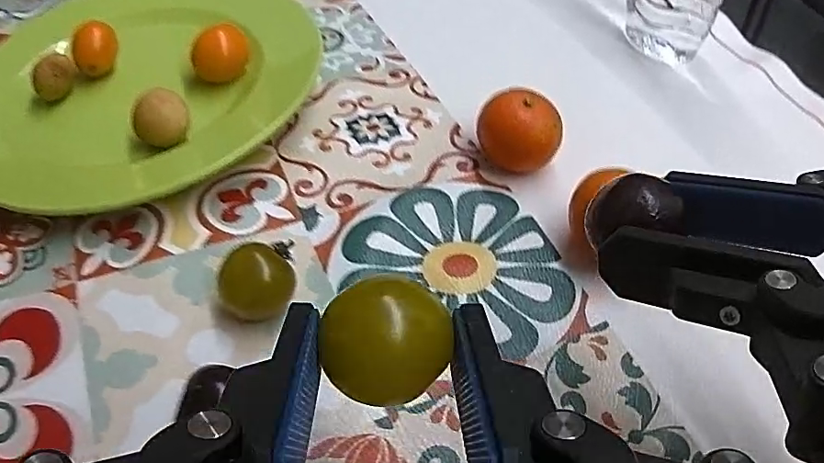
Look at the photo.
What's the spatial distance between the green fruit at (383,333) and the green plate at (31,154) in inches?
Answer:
Close to 8.8 in.
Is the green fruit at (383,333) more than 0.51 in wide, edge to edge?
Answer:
Yes
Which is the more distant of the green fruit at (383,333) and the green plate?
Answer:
The more distant is the green plate.
